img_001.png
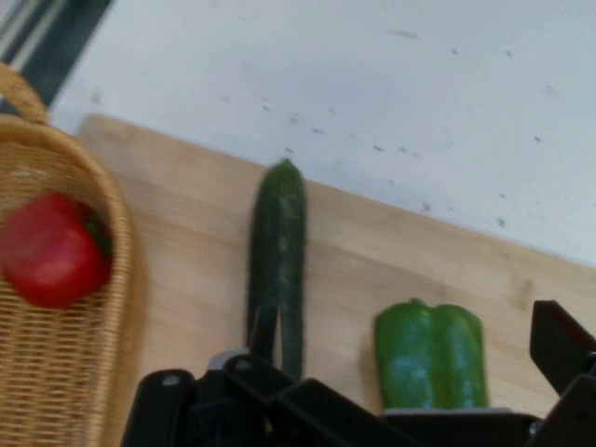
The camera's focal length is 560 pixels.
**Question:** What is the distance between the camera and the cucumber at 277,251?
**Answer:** ~0.374 m.

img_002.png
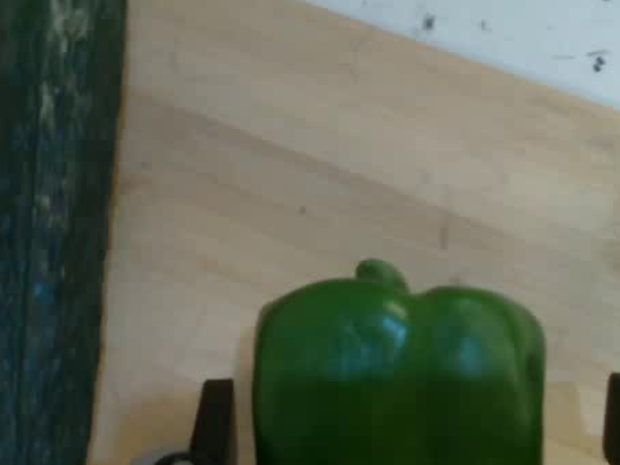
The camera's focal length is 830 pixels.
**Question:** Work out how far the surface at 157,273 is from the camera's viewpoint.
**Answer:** ~0.250 m.

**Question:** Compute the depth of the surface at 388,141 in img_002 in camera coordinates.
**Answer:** ~0.258 m.

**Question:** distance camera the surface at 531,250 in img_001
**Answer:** ~0.399 m.

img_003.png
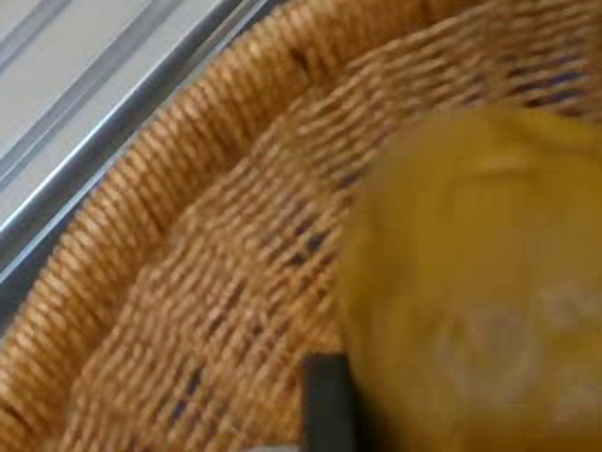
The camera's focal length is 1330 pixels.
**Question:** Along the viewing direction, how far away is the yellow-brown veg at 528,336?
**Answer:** ~0.158 m.

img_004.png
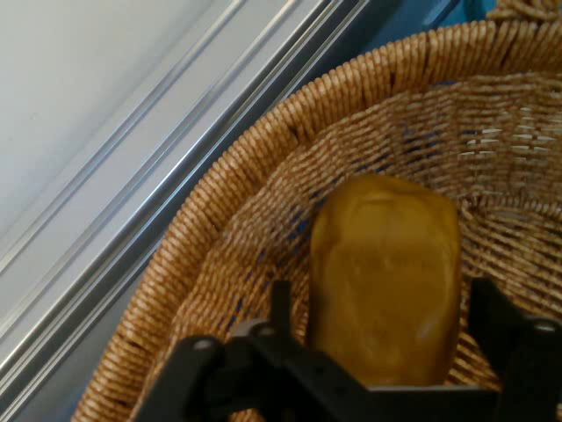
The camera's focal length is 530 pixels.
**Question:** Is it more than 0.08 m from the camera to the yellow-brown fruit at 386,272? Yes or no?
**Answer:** Yes.

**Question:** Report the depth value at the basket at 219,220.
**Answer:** ~0.199 m.

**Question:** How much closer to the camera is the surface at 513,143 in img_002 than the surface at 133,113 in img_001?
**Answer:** 0.262 m.

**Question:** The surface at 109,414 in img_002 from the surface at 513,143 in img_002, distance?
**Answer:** ~0.145 m.

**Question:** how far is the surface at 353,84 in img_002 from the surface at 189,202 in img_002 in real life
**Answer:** ~0.064 m.

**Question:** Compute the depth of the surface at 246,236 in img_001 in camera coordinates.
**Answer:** ~0.438 m.

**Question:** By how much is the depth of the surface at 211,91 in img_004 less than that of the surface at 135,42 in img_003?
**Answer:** 0.083 m.

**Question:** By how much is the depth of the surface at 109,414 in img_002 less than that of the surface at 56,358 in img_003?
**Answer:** 0.036 m.

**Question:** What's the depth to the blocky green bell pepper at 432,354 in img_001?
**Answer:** ~0.330 m.

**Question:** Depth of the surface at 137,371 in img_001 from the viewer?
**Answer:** ~0.398 m.

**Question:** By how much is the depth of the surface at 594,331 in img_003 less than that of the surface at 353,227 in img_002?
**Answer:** 0.093 m.

